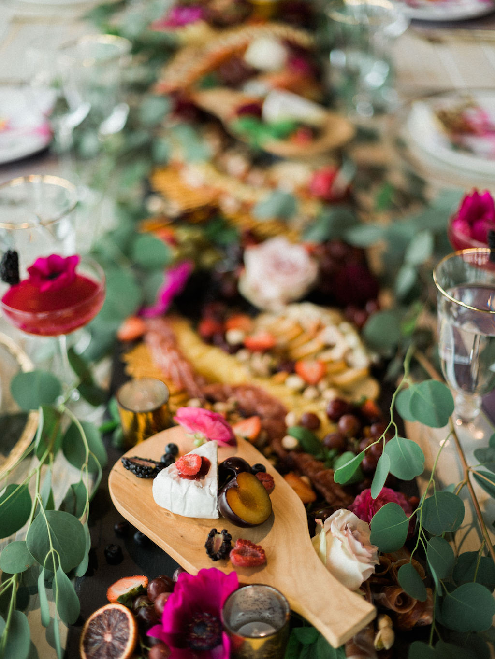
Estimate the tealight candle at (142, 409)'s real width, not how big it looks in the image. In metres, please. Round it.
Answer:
0.05 metres
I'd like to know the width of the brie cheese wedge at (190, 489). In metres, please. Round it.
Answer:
0.06 metres
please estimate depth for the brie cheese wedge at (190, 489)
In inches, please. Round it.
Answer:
31 inches
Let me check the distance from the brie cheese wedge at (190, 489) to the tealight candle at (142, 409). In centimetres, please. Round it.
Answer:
13 centimetres
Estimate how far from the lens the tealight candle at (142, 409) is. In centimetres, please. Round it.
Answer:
90 centimetres
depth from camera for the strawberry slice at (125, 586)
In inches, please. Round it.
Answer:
32 inches
